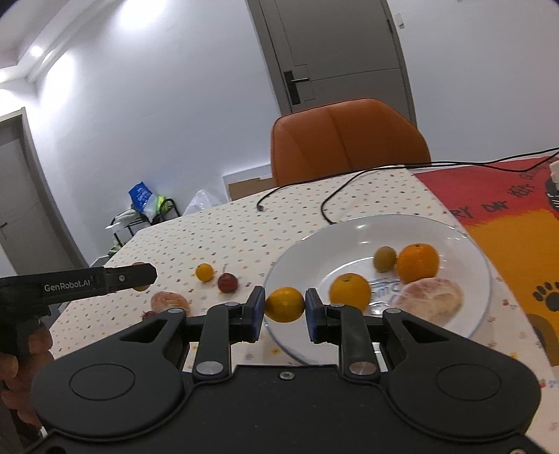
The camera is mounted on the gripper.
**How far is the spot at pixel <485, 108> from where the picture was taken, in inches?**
28.4 in

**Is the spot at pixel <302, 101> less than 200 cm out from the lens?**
yes

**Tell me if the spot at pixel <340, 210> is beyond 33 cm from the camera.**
yes

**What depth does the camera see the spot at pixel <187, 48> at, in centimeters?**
138.5 cm

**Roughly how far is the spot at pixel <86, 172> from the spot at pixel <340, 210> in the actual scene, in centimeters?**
250.2 cm

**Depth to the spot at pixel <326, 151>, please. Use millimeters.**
691 mm

